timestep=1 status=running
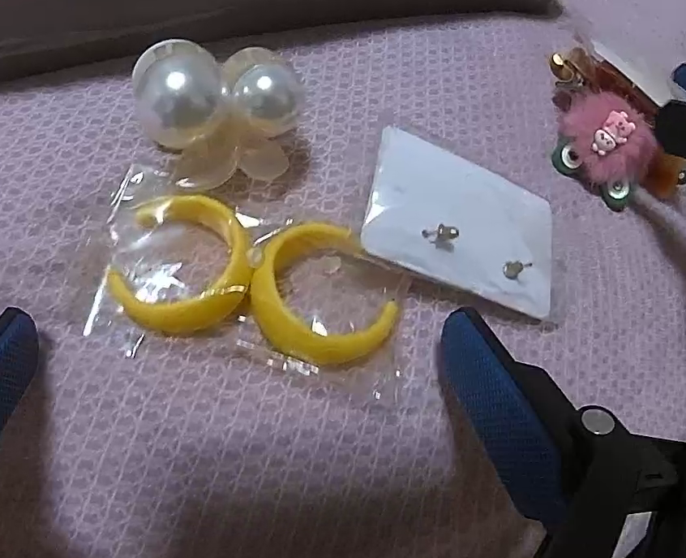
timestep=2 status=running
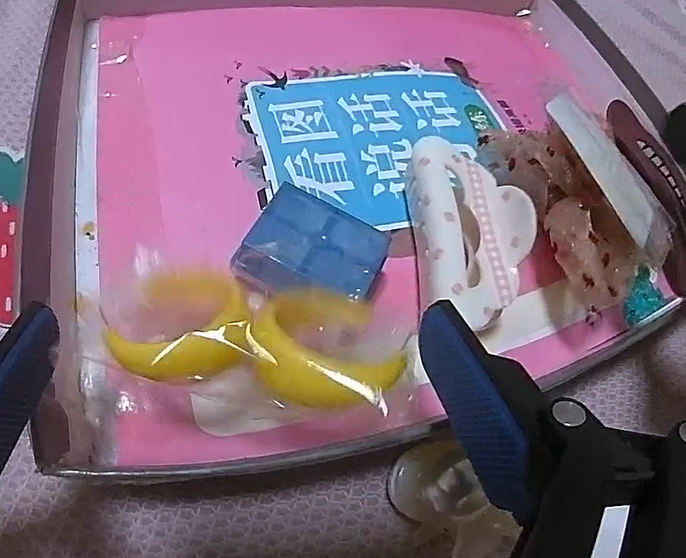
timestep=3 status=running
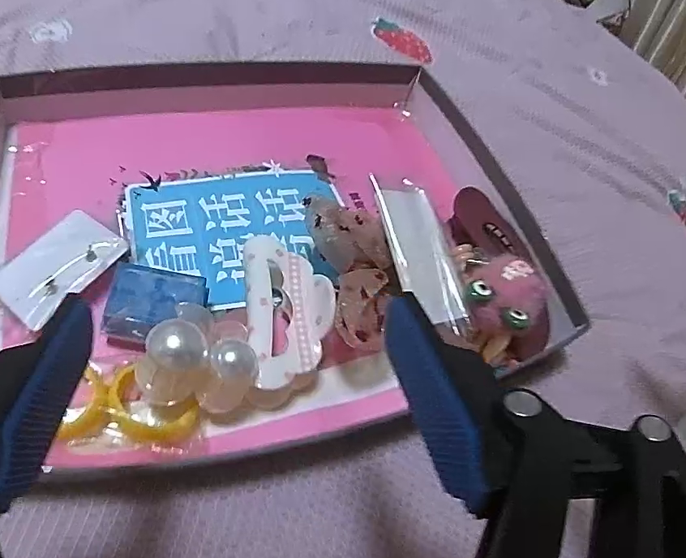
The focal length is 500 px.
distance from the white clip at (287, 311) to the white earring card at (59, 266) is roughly 10.7 cm
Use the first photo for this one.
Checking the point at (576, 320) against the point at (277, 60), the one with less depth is the point at (277, 60).
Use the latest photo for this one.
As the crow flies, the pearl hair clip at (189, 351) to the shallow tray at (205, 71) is 19.5 cm.
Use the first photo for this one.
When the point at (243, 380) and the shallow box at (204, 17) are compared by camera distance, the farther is the shallow box at (204, 17).
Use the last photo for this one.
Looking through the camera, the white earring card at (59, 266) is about 20.4 cm away.
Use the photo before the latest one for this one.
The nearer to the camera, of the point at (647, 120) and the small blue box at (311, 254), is the small blue box at (311, 254).
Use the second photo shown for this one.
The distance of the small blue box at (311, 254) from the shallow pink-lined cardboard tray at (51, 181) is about 9.0 cm.
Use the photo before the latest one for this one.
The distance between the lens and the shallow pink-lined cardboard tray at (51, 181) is 14.3 cm.
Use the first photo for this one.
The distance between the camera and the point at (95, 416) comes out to 10.4 cm.
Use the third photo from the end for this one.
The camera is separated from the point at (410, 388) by 12.7 cm.
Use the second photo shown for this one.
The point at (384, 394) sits 14.8 cm from the camera.
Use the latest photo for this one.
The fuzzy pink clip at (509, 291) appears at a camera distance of 23.5 cm.
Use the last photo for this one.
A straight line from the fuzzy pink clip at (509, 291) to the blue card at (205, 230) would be 15.7 cm long.
